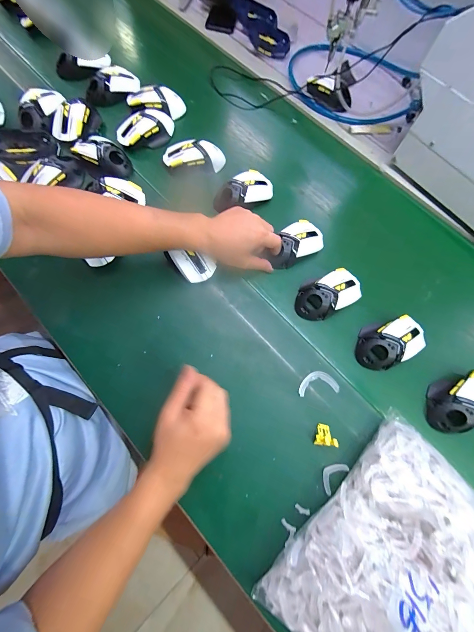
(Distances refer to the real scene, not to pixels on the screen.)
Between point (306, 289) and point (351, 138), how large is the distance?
40.1cm

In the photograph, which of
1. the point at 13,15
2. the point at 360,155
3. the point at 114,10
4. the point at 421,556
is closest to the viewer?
the point at 421,556

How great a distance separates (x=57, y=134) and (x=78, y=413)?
0.537 m

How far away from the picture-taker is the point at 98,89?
22.69 inches

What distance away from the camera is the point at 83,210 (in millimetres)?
331

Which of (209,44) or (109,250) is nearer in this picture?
(109,250)

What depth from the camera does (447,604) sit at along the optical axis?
0.927ft

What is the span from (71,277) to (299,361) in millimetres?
417

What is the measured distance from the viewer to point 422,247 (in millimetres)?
499

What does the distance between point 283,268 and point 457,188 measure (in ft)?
1.178

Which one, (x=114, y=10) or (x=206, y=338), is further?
(x=114, y=10)

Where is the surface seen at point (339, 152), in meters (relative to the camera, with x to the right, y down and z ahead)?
(0.227, -0.365, 0.583)

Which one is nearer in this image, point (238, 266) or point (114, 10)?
point (238, 266)

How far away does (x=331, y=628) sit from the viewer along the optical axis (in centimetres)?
28.4

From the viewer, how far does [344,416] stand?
40.2cm

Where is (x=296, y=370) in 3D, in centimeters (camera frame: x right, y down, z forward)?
(9.6, 8.8, 42.3)

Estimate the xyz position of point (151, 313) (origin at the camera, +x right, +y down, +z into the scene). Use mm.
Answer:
(-145, -4, 442)

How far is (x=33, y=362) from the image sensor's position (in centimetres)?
39.3

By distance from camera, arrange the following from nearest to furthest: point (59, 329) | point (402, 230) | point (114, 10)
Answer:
point (59, 329) → point (402, 230) → point (114, 10)

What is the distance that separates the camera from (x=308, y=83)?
1.991 ft

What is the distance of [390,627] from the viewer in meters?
0.267

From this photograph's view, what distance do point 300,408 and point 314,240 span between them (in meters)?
0.292

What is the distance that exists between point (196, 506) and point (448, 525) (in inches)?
12.20
